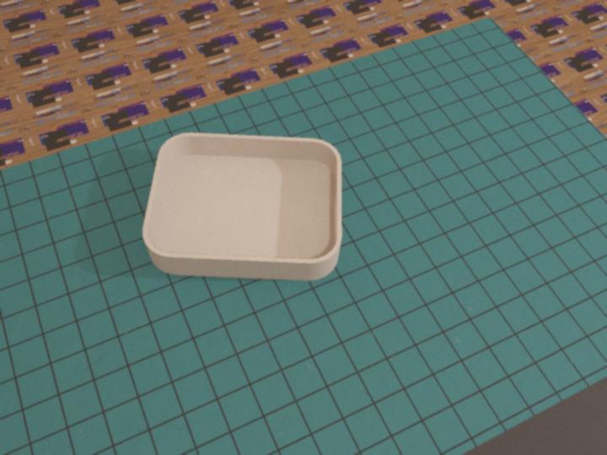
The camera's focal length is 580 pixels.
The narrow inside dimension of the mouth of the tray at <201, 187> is 9.1 cm.
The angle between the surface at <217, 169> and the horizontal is 0 degrees.
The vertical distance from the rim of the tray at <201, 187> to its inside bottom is 2.0 cm.
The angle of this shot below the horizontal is 58 degrees.
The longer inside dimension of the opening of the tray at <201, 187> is 11.5 cm.
